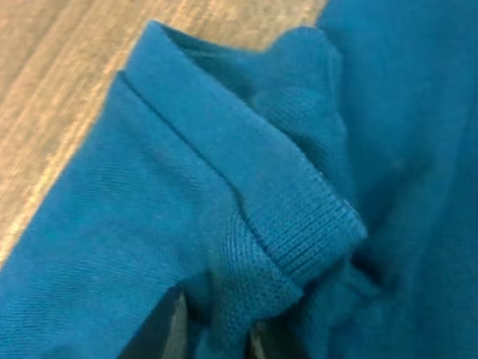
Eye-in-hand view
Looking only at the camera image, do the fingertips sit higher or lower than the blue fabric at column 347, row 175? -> lower
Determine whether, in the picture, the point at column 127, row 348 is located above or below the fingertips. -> below
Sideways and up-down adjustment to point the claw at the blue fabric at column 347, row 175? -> 34 millimetres to the right, 26 millimetres up
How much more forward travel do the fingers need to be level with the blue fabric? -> 19 millimetres
